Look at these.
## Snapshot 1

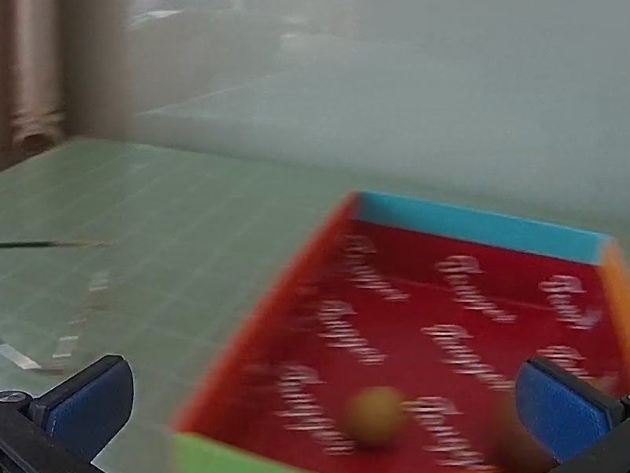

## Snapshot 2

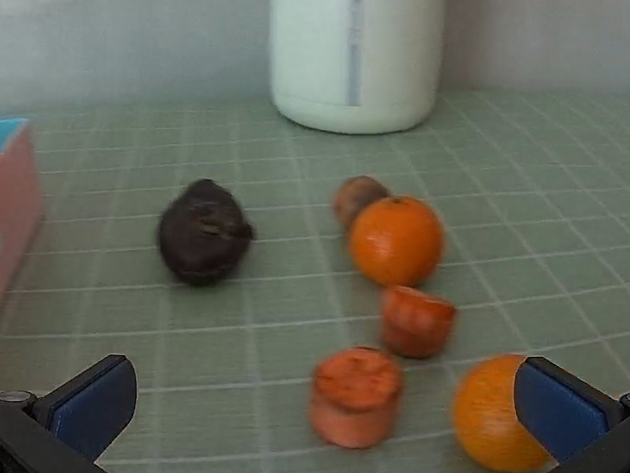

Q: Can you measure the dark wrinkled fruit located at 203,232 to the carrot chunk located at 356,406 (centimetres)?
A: Approximately 11.7 centimeters.
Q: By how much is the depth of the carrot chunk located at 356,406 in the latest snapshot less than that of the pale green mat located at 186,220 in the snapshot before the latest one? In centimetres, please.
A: 26.7 centimeters.
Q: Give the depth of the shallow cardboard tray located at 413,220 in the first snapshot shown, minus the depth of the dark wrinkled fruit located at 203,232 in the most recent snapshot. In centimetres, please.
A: 10.6 centimeters.
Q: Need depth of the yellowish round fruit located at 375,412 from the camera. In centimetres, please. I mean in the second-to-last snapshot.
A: Approximately 23.1 centimeters.
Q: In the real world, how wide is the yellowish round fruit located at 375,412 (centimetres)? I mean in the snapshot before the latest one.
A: Approximately 2.8 centimeters.
